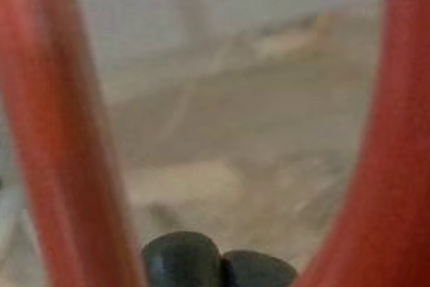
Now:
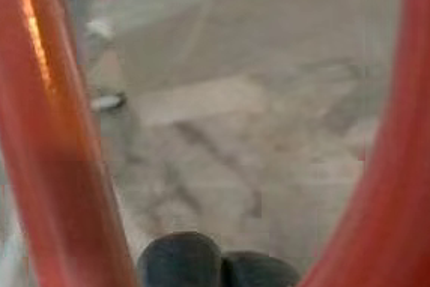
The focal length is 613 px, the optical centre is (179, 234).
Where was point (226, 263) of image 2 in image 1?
on the gripper
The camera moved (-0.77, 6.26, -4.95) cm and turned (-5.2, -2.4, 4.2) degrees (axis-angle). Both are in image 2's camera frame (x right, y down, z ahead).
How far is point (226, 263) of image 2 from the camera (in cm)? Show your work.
Match in image 1: it moves with the camera, so can't triangulate
Estimated depth ≈ 9.2 cm
